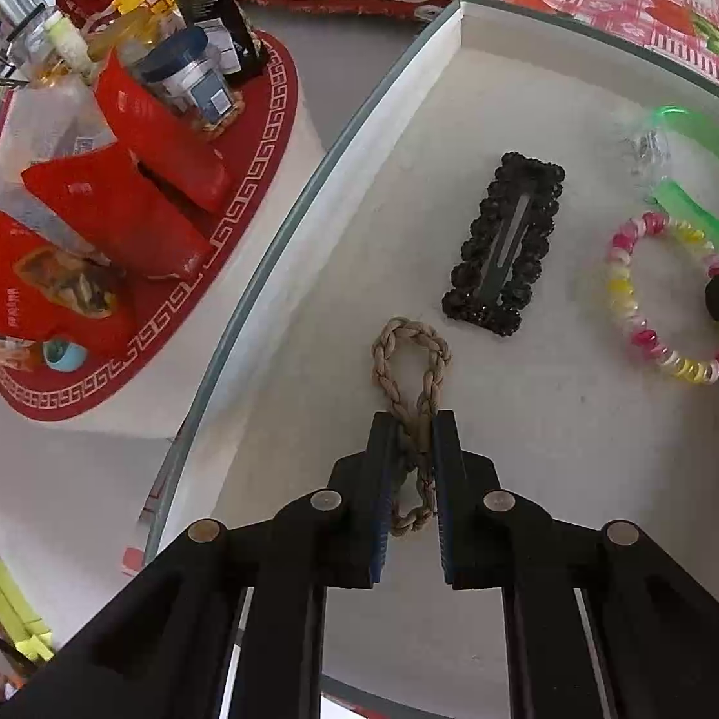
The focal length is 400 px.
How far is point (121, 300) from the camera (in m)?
0.359
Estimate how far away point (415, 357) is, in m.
0.135
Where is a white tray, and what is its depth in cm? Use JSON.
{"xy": [581, 428], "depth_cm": 12.5}
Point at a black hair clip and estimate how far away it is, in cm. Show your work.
Location: (521, 204)
Endpoints: (469, 228), (543, 256)
Size in the image = √((543 - 469)² + (256 - 228)²) = 79 px
Actual size ≈ 2.8 cm
Distance from the camera = focal length × actual size / size in the image = 400 × 2.8 / 79 = 14.2 cm
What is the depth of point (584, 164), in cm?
15.5
